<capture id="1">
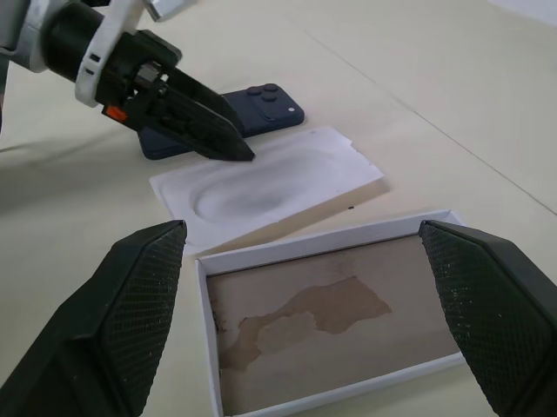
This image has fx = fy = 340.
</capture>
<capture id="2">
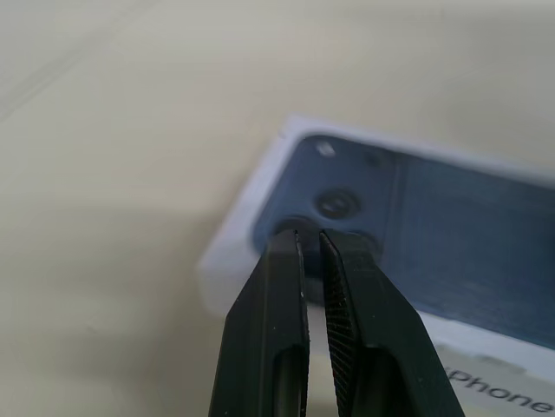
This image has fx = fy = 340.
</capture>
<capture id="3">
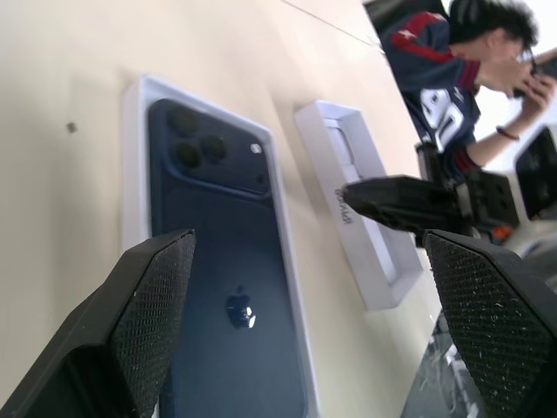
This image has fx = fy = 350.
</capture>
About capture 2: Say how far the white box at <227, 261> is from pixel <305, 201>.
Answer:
3.3 centimeters
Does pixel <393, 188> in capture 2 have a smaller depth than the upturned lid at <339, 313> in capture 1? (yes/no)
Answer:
yes
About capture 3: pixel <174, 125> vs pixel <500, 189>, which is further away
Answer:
pixel <500, 189>
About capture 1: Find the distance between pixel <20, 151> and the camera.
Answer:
30.7 centimeters
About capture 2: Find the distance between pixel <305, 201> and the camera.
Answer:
11.7 centimeters
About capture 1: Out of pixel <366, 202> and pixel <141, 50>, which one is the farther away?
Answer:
pixel <366, 202>
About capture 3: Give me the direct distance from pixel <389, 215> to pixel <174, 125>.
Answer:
13.0 centimeters
